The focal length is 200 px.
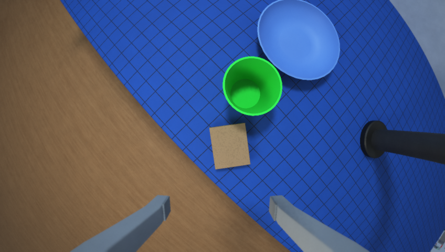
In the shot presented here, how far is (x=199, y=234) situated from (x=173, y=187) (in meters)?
0.351

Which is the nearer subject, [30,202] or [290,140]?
[290,140]

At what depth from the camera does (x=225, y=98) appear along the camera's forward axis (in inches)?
14.93

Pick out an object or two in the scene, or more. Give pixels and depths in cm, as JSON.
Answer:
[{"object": "box", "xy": [229, 146], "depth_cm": 35.8}, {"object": "cup", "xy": [252, 85], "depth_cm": 37.5}, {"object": "bowl", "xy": [298, 38], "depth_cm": 37.5}]

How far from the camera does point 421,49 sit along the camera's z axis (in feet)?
1.265

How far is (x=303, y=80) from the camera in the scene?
381mm

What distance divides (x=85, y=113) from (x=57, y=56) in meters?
0.573

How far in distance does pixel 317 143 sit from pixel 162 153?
91.8 centimetres

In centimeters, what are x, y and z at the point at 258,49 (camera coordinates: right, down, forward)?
(7.4, -15.5, 37.8)

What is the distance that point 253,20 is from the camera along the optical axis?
0.376 metres

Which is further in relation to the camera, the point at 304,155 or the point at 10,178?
the point at 10,178

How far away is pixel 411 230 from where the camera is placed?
400 millimetres

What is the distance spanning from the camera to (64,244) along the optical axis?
1112mm

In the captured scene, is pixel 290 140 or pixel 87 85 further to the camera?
pixel 87 85

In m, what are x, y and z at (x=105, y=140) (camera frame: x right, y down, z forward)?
(-0.730, 0.091, 1.101)

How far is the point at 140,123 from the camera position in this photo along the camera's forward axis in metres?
1.103

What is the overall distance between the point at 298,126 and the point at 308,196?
157mm

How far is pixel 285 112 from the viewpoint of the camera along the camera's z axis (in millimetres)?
382
